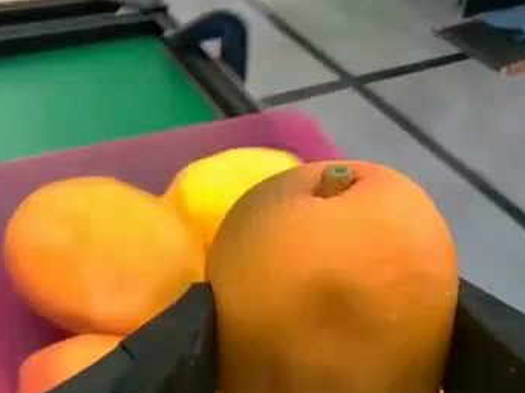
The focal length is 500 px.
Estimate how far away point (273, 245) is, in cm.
9.0
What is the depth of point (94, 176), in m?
0.266
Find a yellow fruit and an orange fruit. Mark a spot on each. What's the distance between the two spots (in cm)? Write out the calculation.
Yellow fruit: pixel (208, 185), depth ≈ 25.7 cm
Orange fruit: pixel (103, 254), depth ≈ 21.2 cm
Gap in the image plane ≈ 5.2 cm
Depth gap = 25.7 - 21.2 = 4.5 cm
Straight-line distance = √(gap in the image plane² + depth gap²) = √(5.2² + 4.5²) = 6.9 cm
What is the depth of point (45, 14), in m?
0.468
